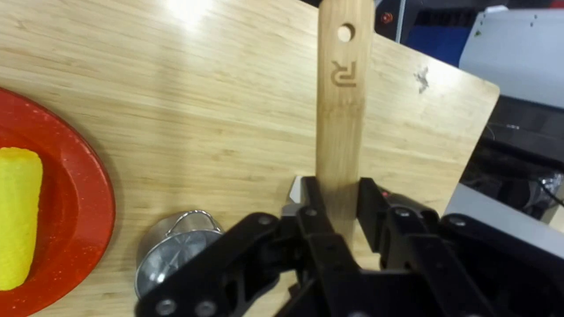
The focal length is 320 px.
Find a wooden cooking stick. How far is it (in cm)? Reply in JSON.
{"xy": [345, 14], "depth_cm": 14.0}
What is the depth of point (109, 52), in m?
0.312
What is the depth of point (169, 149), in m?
0.374
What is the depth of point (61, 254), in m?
0.353
